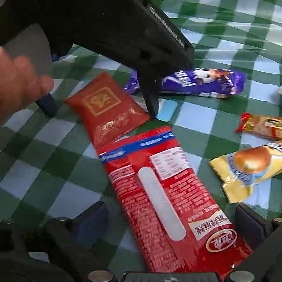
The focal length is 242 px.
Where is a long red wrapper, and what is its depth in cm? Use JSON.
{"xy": [167, 205], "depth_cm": 15.4}
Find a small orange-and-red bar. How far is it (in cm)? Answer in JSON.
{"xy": [276, 126], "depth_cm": 19.4}
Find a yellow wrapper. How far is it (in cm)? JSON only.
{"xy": [263, 167], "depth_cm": 16.8}
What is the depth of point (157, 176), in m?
0.17
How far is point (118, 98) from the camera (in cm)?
20.8
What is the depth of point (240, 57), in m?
0.28
